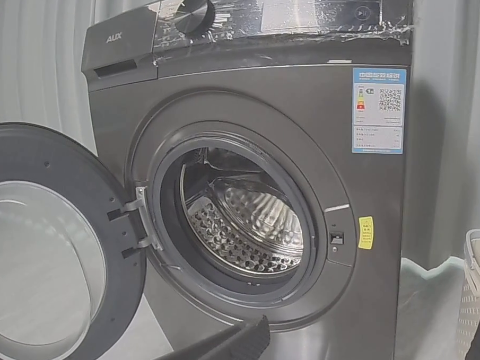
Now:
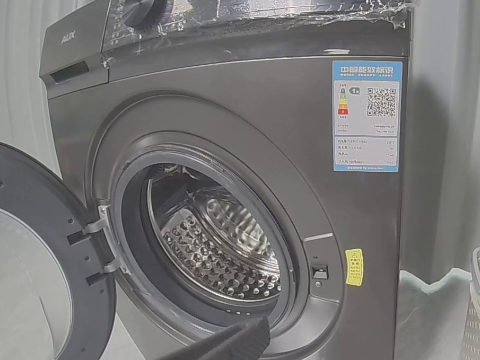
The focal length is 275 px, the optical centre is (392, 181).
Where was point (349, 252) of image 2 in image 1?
[362, 219]
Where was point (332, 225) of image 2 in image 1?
[349, 197]
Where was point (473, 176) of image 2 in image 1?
[468, 169]
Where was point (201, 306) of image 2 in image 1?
[224, 279]
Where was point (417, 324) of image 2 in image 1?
[416, 306]
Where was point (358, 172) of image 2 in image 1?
[371, 154]
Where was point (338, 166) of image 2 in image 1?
[355, 149]
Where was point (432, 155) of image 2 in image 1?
[430, 150]
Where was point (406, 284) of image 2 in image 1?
[407, 271]
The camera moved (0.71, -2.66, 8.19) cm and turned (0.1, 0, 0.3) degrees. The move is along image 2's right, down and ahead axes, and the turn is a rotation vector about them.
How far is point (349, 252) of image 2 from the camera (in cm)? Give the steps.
In image 1: (362, 219)
Lens distortion: small
Without the rotation = (362, 219) rotated by (-0.1, 0, -0.3) degrees = (362, 220)
Parallax in y = 220 − 252 = -32 px
Pixels from centre = 220 − 181 = 39 px
Depth = (focal length × move down − pixels from centre × move ahead) ÷ parallax = (275 × (-2.66) − 39 × 8.19) ÷ (-32) = (-731.5 − 319.41) ÷ (-32) = -1050.91 ÷ (-32) = 32.8 cm
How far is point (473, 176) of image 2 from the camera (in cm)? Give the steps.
In image 1: (468, 169)
Lens distortion: small
Without the rotation = (468, 169) rotated by (-0.1, 0, -0.3) degrees = (468, 169)
Parallax in y = 169 − 176 = -7 px, too small to triangulate
Depth ≈ 93.6 cm
